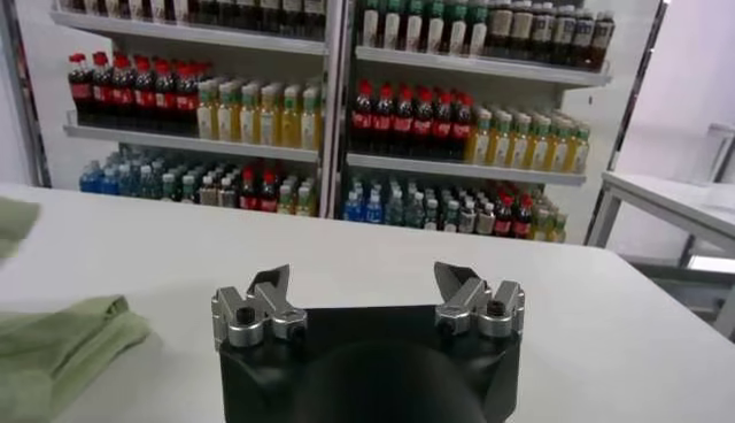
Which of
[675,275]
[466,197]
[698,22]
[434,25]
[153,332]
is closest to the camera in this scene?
[153,332]

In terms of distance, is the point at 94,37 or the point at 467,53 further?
the point at 94,37

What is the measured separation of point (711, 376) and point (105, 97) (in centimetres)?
166.9

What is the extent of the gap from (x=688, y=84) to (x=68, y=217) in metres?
2.498

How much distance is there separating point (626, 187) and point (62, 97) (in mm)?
1993

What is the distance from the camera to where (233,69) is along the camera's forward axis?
1555 mm

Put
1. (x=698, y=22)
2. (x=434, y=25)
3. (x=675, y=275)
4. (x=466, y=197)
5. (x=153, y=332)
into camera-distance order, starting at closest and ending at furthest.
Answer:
(x=153, y=332) → (x=434, y=25) → (x=466, y=197) → (x=698, y=22) → (x=675, y=275)

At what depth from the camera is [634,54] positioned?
1248mm

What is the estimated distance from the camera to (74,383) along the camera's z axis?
0.869ft

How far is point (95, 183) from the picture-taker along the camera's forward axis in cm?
139.3

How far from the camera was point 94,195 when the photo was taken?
1.915 feet

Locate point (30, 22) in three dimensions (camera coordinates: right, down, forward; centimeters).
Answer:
(-114.9, -65.1, 127.6)

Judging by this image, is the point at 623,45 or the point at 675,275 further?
the point at 675,275

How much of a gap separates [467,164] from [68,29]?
60.82 inches

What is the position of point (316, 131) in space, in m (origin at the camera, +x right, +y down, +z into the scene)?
(-0.198, -0.301, 1.356)

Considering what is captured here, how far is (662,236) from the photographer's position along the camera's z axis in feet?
6.999

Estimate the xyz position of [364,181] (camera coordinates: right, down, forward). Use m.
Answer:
(-0.031, -0.148, 1.606)

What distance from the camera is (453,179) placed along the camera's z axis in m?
1.637

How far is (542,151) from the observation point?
1374 mm

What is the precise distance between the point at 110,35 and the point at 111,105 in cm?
41.4

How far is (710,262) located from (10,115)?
155.51 inches

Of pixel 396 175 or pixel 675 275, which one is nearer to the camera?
pixel 396 175

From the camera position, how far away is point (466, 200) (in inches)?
57.79
